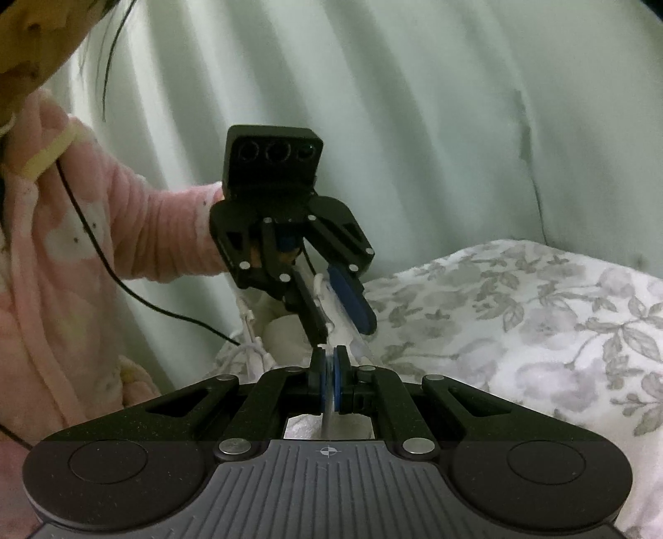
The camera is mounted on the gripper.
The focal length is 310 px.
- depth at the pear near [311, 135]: Pear not visible.
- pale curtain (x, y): [414, 125]
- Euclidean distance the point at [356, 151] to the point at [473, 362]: 17.0 inches.
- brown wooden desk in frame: No.
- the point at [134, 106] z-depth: 21.6 inches.
